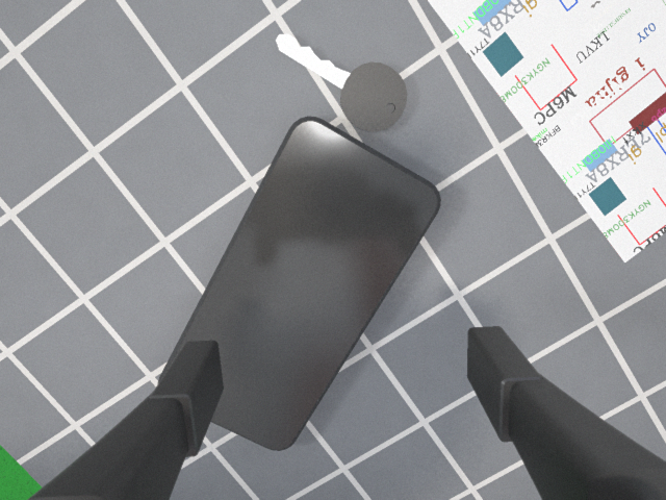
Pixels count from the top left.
From the viewpoint of this photo, the key near (357, 86) is 20.1cm away.
From the viewpoint of this photo, point (451, 326) is 23.1cm away.
From the viewpoint of this photo, the phone near (306, 276) is 21.6cm away.
From the viewpoint of this photo, point (393, 51) is 20.0cm away.
